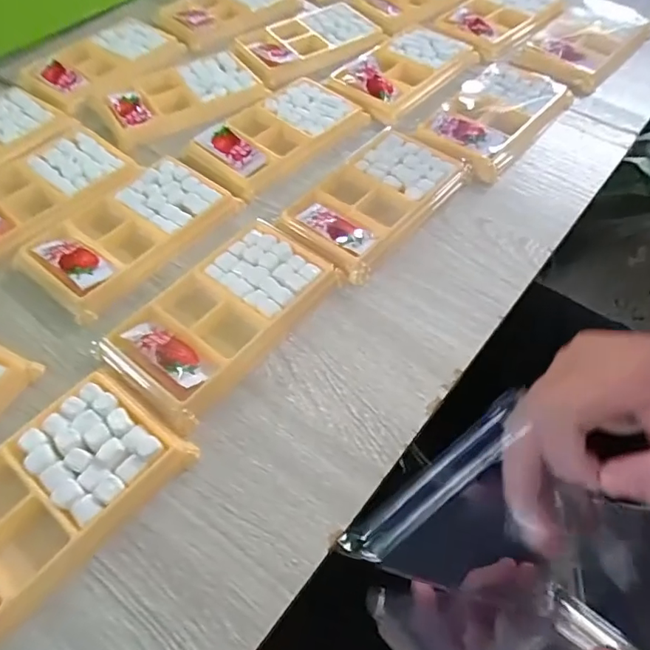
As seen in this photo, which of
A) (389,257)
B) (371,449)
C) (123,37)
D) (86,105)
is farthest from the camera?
(123,37)

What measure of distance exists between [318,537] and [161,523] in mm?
75

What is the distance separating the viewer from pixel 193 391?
10.88 inches

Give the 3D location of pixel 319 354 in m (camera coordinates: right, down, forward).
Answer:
(-0.003, 0.017, 0.301)

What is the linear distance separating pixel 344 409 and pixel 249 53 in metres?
0.363

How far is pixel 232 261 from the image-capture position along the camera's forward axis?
13.01 inches

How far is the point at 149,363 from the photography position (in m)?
0.287

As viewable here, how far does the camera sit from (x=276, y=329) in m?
0.304

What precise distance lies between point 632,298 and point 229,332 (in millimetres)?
751

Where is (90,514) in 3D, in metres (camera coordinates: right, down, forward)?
(-0.108, 0.087, 0.242)

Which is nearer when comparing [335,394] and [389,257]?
[335,394]

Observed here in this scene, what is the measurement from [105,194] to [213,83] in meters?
0.154

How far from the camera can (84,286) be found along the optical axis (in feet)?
1.043

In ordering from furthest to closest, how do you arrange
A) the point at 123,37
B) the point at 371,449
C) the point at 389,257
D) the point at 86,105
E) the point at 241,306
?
1. the point at 123,37
2. the point at 86,105
3. the point at 389,257
4. the point at 241,306
5. the point at 371,449

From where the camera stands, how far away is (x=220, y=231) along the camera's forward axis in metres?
0.360

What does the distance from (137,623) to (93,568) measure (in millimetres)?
32

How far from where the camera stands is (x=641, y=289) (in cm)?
82.0

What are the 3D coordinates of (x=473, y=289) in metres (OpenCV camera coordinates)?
(0.093, -0.022, 0.329)

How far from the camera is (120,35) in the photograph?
505 millimetres

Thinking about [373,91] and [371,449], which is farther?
[373,91]

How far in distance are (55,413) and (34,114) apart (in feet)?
0.934

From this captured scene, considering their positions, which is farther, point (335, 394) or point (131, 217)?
point (131, 217)

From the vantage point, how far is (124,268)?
0.331 m
